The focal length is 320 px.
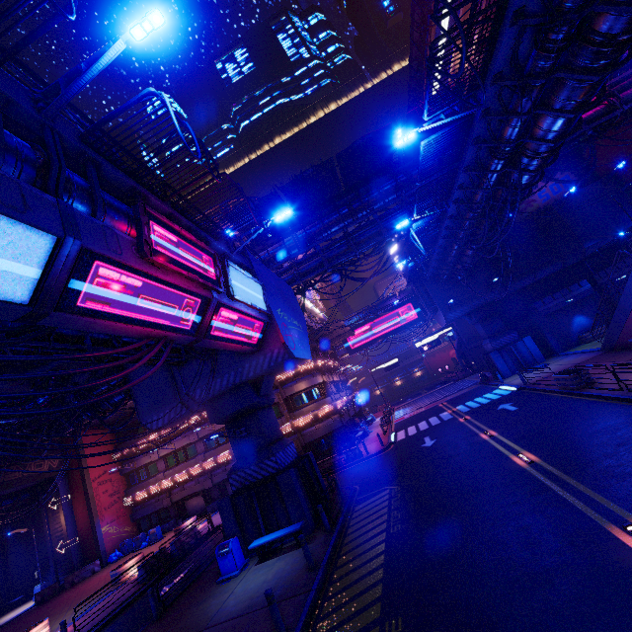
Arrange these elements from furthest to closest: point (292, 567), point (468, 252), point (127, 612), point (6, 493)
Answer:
point (6, 493) → point (468, 252) → point (127, 612) → point (292, 567)

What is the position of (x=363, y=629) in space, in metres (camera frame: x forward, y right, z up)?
(7.19, 1.09, -7.14)

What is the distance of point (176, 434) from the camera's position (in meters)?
33.2

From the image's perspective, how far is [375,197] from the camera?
81.3ft

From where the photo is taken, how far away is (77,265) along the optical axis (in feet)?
21.0

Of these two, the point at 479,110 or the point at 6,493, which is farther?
the point at 6,493

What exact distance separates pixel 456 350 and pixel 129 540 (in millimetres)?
47610

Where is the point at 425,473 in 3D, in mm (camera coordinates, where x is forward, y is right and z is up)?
(15391, 5315, -7671)

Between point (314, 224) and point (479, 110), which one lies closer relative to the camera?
point (479, 110)

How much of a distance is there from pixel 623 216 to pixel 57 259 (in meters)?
42.7

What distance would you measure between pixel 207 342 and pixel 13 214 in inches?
267

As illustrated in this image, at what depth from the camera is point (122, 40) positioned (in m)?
6.55

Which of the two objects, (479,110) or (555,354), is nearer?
(479,110)

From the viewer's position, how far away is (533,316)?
101 feet

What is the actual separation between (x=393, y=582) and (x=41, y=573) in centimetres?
3899

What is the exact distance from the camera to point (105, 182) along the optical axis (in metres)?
8.61

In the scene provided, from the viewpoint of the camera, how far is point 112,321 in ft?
24.3

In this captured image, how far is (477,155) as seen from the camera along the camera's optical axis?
15.0 meters

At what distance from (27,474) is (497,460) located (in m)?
37.1

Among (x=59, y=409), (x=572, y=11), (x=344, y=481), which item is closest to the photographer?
(x=59, y=409)

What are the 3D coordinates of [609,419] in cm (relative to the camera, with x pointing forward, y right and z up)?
(1208, 1123, -394)

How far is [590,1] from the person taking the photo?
29.2 feet

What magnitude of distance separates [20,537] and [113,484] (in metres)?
9.26
